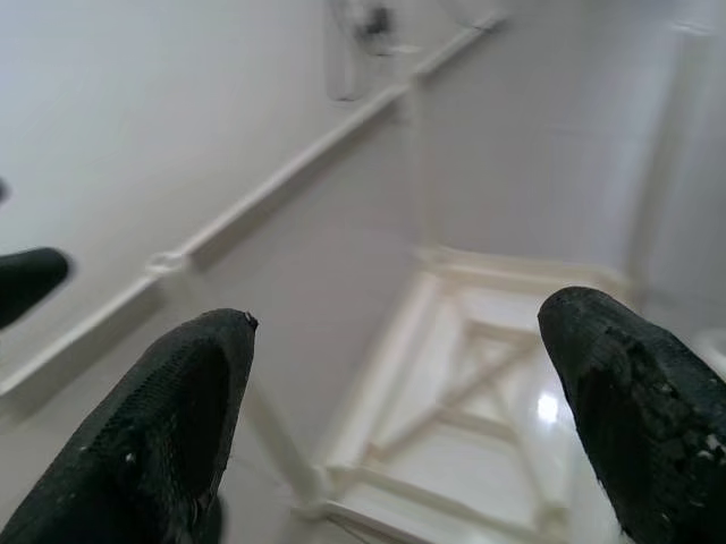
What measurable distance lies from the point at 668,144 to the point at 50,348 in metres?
1.034

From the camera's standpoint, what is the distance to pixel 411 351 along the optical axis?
0.746m

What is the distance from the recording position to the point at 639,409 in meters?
0.066

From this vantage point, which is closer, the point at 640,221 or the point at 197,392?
the point at 197,392

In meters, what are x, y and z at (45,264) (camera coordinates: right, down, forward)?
(-0.150, -0.001, 0.218)

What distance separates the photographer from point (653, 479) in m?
0.064

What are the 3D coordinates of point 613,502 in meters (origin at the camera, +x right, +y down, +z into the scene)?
(0.041, 0.039, 0.075)

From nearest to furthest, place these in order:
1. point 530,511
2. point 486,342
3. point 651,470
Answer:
1. point 651,470
2. point 530,511
3. point 486,342

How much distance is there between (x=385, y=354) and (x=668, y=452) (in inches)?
27.78

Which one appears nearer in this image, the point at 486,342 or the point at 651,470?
the point at 651,470

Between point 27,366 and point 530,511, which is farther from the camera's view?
point 27,366

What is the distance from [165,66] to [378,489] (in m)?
0.832

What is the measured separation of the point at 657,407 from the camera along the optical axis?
0.206ft

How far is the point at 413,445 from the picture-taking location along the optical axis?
622 millimetres

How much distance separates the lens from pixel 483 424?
0.622 m

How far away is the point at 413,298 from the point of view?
0.841m

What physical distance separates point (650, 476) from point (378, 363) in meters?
0.693

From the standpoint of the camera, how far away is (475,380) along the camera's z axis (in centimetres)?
67.6

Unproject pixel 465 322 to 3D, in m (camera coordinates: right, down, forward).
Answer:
(0.171, 0.093, 0.770)

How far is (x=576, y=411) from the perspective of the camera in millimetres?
84

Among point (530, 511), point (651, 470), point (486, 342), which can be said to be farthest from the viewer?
point (486, 342)

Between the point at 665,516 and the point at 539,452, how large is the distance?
58.2 centimetres

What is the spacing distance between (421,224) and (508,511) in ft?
1.587
